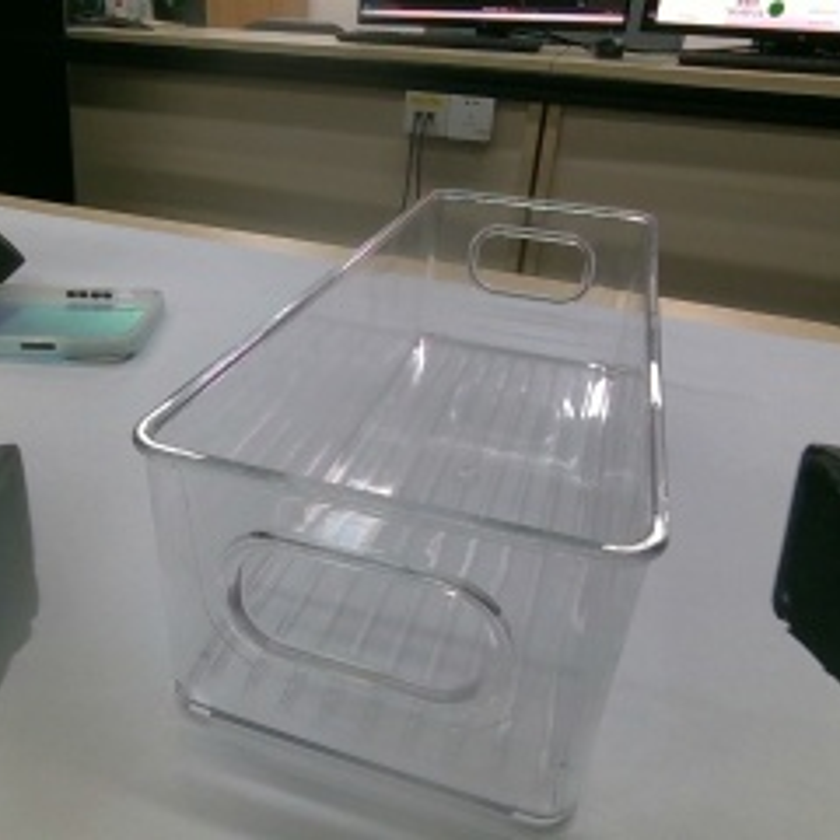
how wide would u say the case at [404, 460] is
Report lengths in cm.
Maybe 10.2 cm.
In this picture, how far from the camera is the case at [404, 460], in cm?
Close to 28.2 cm.
